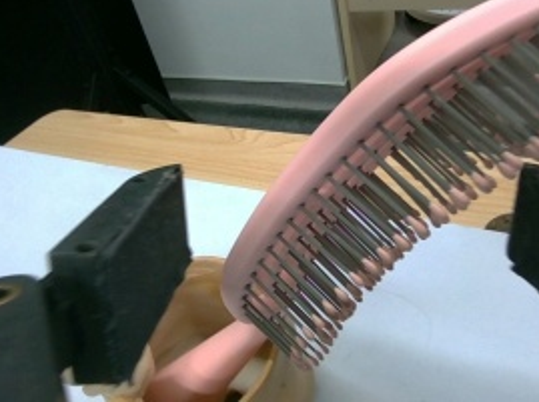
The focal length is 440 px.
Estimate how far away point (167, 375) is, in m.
0.165
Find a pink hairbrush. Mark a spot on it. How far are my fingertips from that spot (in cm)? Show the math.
Where the fingertips would meet: at (344, 187), depth ≈ 11.2 cm
Pink hairbrush: at (303, 255), depth ≈ 8.1 cm
Ahead = object depth - fingertip depth = 8.1 - 11.2 = -3.1 cm
Right of the fingertips ≈ -1.0 cm
Down from the fingertips ≈ 1.1 cm
Straight-line distance = √(ahead² + right² + down²) = √((-3.1)² + (-1.0)² + 1.1²) = 3.4 cm
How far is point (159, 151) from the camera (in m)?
0.435
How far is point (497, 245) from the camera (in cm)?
26.1
